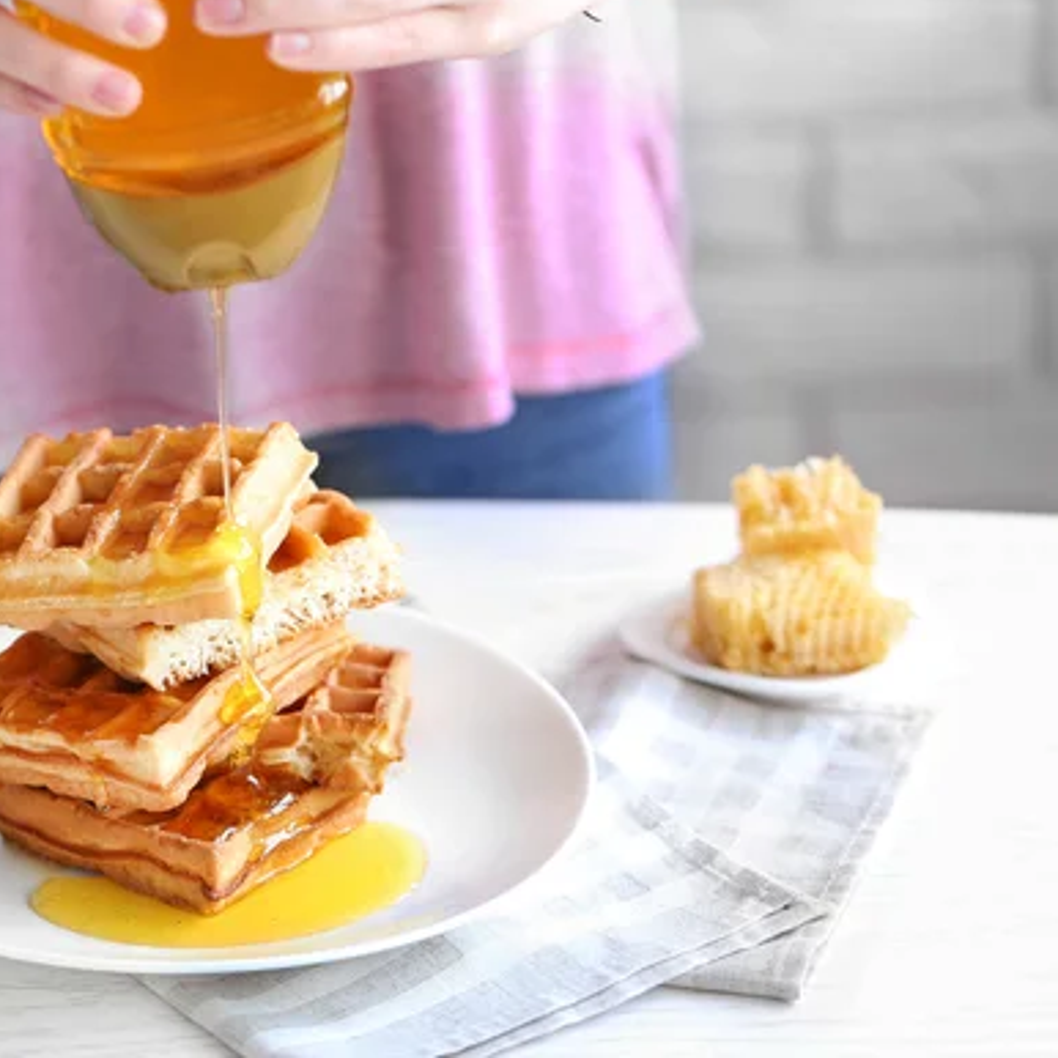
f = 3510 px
(1) Distance from the small white dish at (445, 796) to the plaid napkin at (626, 894) in millimetres? Roughly is fine.
Solution: approximately 76 millimetres
(2) Out of the pink shirt and the small white dish at (445, 796), which one is the farther away?
Solution: the pink shirt
